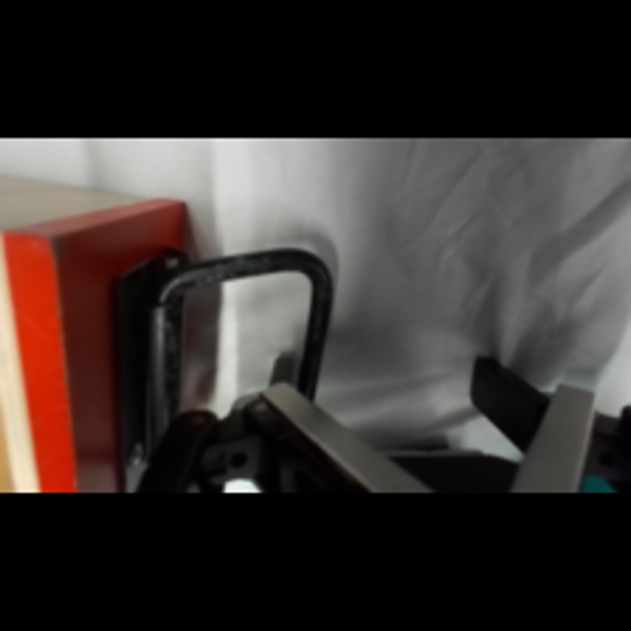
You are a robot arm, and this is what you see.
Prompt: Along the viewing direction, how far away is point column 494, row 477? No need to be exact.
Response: It's roughly 78 millimeters from the lens.

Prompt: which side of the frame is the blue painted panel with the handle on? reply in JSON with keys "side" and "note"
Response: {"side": "left", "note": "the panel with the handle is red, not blue"}

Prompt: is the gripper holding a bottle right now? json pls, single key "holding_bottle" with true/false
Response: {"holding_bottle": false}

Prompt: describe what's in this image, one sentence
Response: A wooden piece with a red face and a black metal handle sits at the left in front of wrinkled pale fabric, with a gripper's open fingers at the bottom.

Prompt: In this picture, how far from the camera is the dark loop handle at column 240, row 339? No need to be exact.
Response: Estimated at 152 millimeters.

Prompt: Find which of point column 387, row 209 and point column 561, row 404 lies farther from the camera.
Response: Point column 387, row 209, it's more distant.

